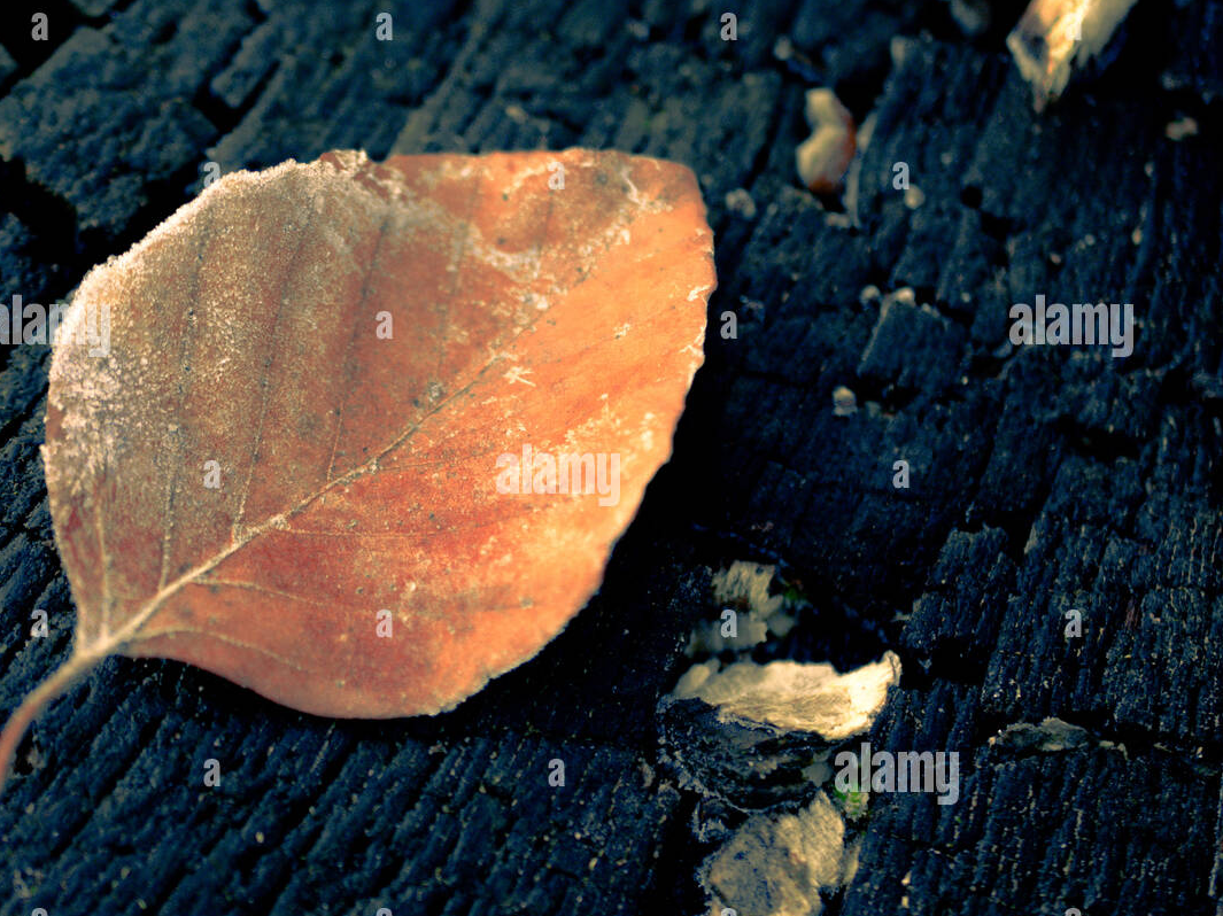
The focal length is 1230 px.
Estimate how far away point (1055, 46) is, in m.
0.117
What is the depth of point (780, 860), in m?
0.094
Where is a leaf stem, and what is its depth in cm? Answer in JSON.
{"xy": [20, 729], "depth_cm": 8.3}
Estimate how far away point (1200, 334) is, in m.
0.111
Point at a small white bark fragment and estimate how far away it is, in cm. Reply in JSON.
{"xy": [795, 693], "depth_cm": 10.1}
